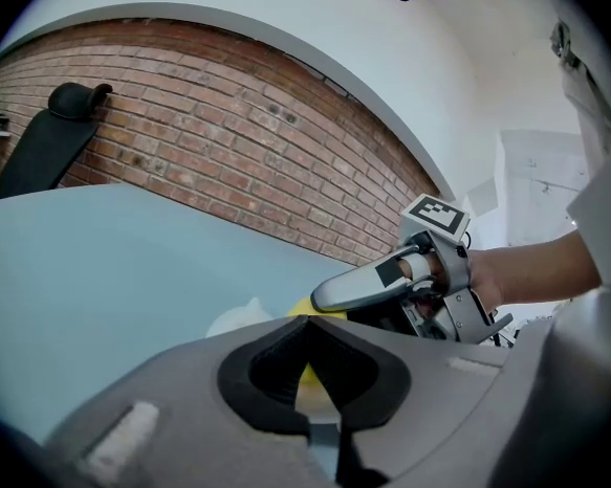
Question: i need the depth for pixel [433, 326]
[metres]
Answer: Its depth is about 0.108 m.

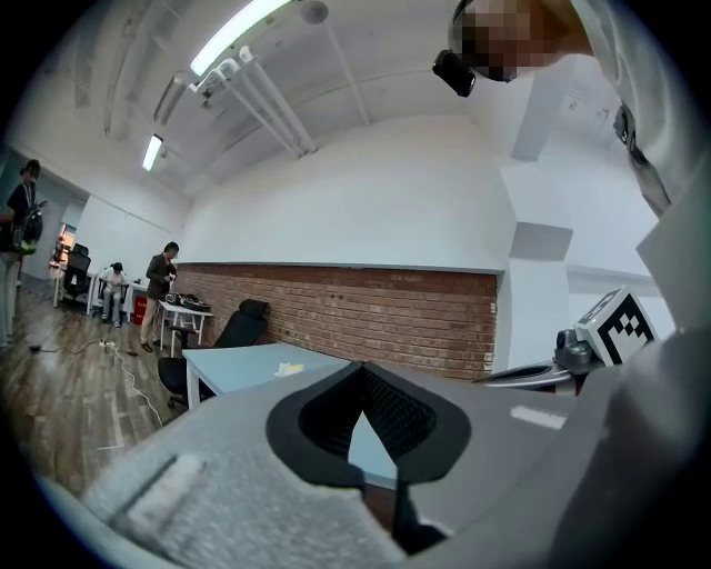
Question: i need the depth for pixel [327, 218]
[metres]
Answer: Its depth is about 1.286 m.

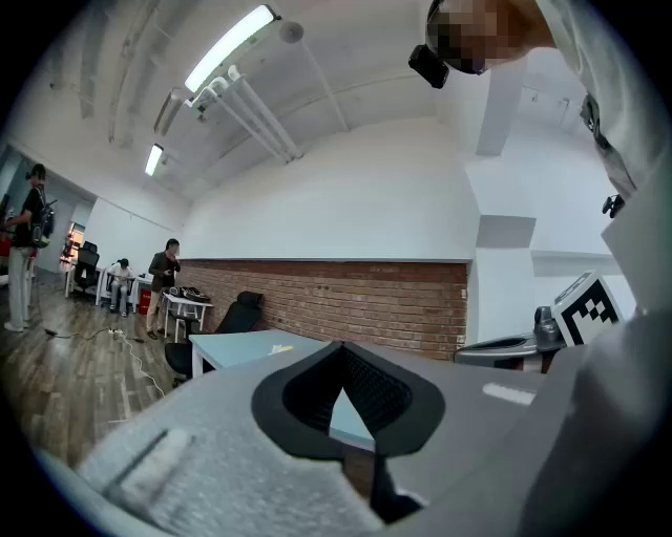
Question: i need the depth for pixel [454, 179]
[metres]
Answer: Its depth is about 0.980 m.

